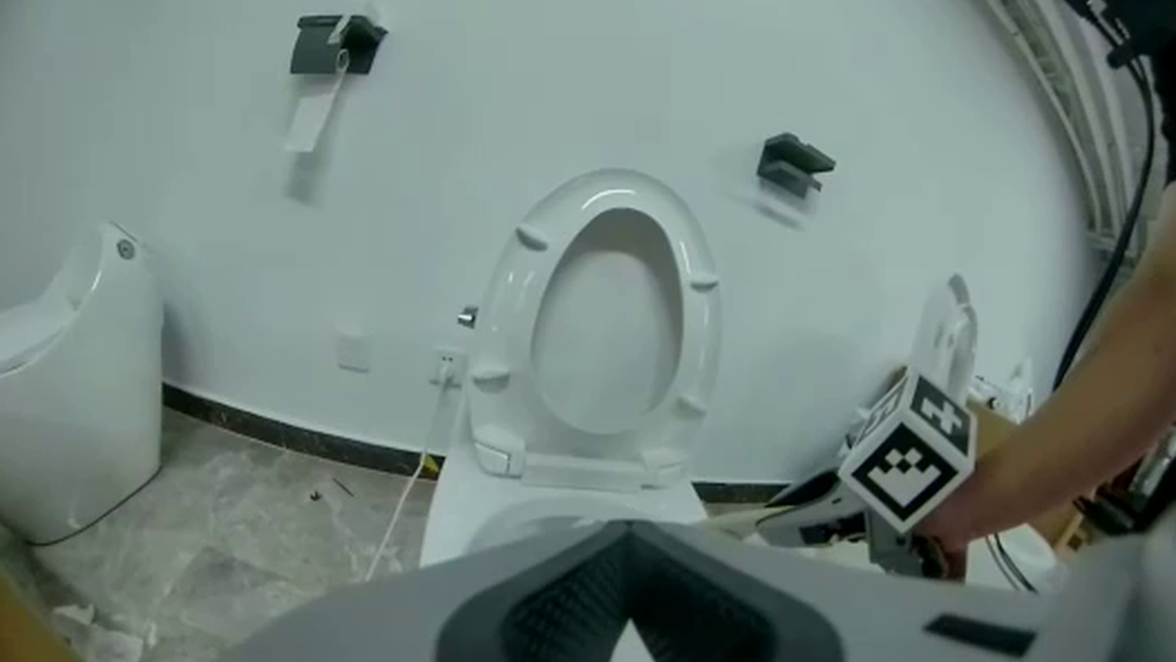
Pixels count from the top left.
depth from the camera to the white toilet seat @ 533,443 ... 45.3 cm
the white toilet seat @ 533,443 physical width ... 34.3 cm
